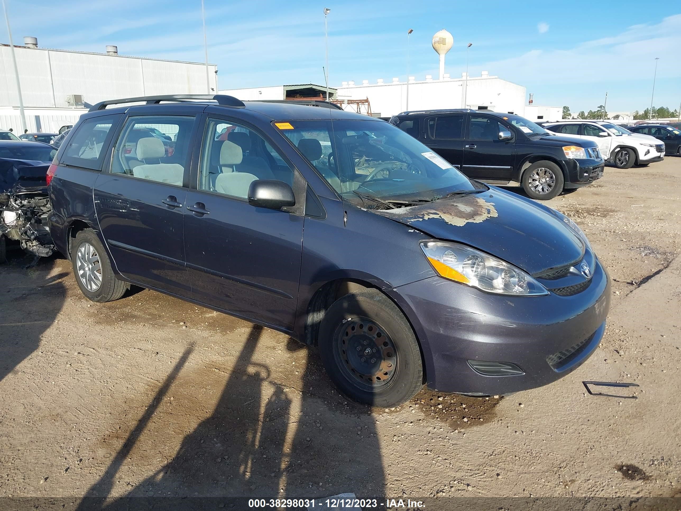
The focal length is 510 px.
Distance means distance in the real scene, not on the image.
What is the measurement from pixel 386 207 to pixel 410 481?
157cm

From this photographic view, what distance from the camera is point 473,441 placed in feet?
9.47

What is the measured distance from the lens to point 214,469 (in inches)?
103

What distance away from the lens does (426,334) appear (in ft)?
9.18

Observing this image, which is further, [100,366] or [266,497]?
[100,366]

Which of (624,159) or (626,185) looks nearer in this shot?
(626,185)

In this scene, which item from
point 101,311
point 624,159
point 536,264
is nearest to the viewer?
point 536,264

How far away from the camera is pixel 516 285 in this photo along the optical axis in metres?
2.77

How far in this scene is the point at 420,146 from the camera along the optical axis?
14.2ft

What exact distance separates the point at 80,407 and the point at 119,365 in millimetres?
558

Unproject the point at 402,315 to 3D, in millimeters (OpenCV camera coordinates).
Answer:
(353, 344, 2889)

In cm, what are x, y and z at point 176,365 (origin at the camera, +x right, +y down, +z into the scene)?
(-121, 81, 374)

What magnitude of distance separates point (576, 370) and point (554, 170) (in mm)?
7723

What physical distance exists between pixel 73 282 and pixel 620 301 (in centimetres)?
574

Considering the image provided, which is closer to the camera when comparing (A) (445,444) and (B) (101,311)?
(A) (445,444)

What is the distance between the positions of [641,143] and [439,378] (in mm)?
17752

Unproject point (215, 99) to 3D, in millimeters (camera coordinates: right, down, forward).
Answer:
(-1013, -1266, 4090)

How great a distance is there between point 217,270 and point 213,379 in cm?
76

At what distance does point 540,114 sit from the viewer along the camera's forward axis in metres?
59.0

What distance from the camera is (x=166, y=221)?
3873 mm

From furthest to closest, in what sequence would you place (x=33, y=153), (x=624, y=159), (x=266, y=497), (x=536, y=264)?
1. (x=624, y=159)
2. (x=33, y=153)
3. (x=536, y=264)
4. (x=266, y=497)

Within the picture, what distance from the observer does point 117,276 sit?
457 cm

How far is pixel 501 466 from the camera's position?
267 cm
